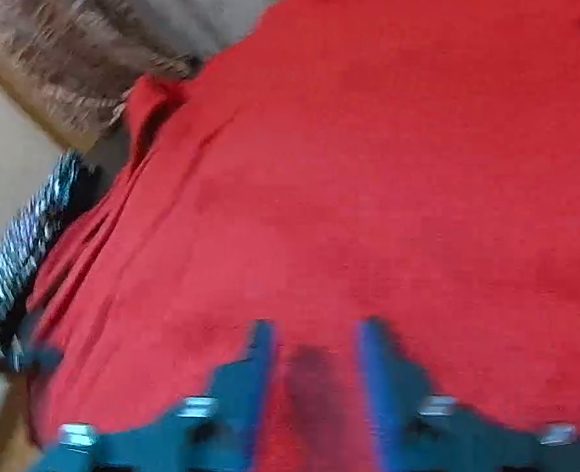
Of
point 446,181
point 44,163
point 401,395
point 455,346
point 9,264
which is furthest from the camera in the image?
point 44,163

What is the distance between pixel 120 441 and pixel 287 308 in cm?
9.1

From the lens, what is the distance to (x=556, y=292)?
10.0cm

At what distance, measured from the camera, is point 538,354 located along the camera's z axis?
9.3 cm

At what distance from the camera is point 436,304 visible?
0.122 meters

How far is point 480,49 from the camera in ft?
0.589

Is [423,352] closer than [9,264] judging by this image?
Yes

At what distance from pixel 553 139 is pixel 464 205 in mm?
47

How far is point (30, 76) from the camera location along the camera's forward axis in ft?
2.334

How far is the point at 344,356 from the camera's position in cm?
12.7

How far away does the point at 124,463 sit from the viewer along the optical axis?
66 mm

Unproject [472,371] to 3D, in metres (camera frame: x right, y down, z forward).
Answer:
(0.052, 0.040, 0.102)

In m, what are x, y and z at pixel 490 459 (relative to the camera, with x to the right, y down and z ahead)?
(0.037, 0.043, 0.060)

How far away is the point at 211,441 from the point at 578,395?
93 mm

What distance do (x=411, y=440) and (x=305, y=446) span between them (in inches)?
2.03

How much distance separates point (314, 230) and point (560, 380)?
11.5 centimetres

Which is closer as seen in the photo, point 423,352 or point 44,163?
point 423,352

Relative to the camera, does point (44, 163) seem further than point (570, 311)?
Yes

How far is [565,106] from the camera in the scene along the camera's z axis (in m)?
0.131

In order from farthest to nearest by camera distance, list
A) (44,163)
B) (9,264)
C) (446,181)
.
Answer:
(44,163)
(9,264)
(446,181)

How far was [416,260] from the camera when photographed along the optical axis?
0.136 m

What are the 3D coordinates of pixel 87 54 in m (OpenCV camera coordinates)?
(-0.404, -0.348, 0.654)

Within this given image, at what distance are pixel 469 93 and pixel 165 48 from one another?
66.5cm
